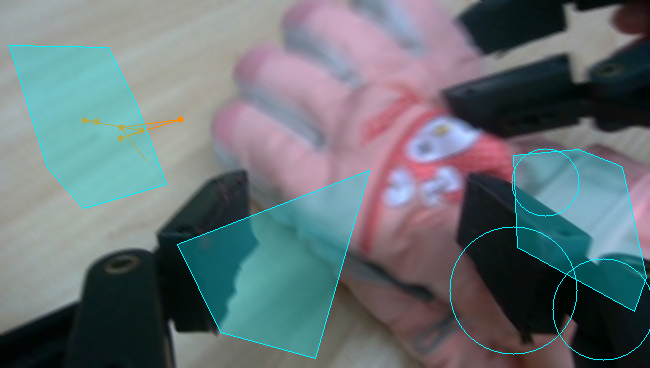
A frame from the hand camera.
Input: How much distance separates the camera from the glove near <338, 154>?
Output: approximately 11.3 centimeters
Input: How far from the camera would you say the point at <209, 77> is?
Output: approximately 21.1 centimeters
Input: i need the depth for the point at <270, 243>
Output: approximately 16.7 centimeters
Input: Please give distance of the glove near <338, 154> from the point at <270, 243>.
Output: approximately 7.4 centimeters
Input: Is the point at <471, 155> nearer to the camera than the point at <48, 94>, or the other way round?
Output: the point at <471, 155>
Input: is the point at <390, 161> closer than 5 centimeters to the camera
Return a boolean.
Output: false
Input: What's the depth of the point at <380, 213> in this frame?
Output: approximately 11.1 centimeters
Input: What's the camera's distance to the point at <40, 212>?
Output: approximately 16.4 centimeters
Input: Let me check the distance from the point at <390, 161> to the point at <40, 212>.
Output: approximately 17.2 centimeters
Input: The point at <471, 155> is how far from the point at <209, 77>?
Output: approximately 16.7 centimeters
